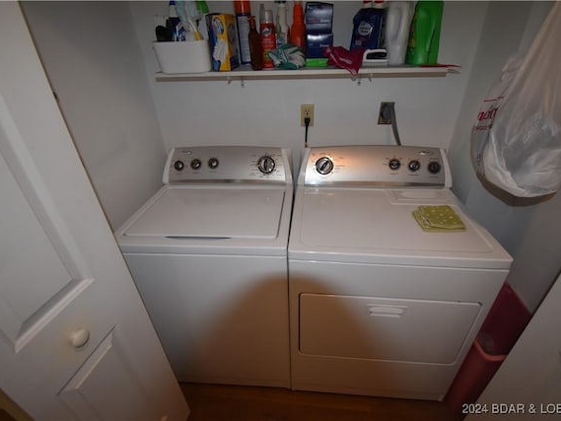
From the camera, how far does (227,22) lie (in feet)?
3.70

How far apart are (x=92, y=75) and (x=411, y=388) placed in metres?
1.95

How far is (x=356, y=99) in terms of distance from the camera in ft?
4.56

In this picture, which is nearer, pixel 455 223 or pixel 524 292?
pixel 455 223

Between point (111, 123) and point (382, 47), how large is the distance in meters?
1.21

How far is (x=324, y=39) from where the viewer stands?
45.2 inches

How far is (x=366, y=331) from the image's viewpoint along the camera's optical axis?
3.53 feet

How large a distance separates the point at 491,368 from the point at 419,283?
0.57m

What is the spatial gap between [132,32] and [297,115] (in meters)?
0.88

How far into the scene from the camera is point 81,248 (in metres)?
0.66

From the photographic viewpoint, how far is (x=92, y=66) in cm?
106

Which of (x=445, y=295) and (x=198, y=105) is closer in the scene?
(x=445, y=295)

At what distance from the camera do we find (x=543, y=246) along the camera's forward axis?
1103mm

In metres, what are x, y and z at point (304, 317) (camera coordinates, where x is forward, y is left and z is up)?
(1.08, -0.10, -0.43)

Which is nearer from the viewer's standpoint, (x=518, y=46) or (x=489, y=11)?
(x=518, y=46)

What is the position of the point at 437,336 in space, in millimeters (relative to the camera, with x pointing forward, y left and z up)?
(1063, -630, -506)

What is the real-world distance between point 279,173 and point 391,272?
70 cm

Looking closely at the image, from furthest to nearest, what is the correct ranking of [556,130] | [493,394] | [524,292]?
[524,292] → [493,394] → [556,130]

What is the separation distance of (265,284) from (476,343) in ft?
3.02

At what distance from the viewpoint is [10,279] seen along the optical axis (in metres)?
0.53

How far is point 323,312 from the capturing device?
1049 mm

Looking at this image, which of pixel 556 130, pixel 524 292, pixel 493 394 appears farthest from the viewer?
pixel 524 292

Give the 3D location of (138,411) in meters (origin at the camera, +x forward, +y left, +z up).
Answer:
(0.94, 0.49, -0.69)
